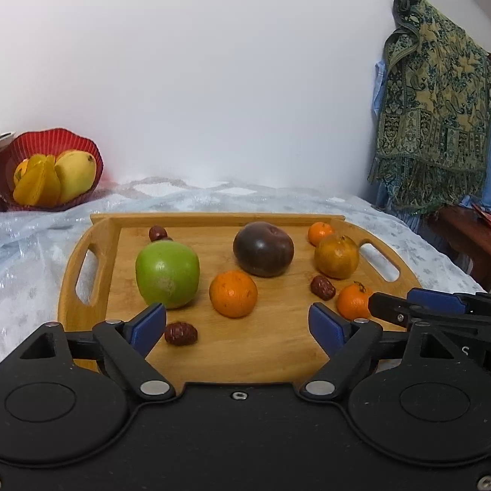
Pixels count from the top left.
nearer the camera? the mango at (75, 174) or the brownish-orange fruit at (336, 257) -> The brownish-orange fruit.
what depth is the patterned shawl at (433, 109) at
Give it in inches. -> 23.3 in.
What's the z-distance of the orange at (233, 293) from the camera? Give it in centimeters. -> 23.2 cm.
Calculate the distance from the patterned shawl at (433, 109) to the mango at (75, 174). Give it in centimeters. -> 87.0 cm.
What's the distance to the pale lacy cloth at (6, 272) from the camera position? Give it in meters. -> 0.249 m.
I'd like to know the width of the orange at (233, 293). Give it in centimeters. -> 4.1 cm.
